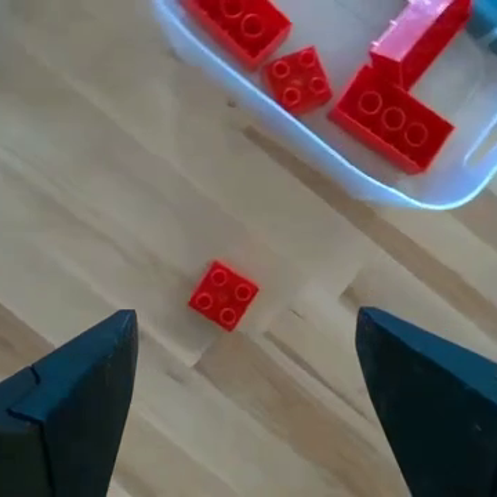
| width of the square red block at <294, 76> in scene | 3.1 cm |
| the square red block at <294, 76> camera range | 25.6 cm |
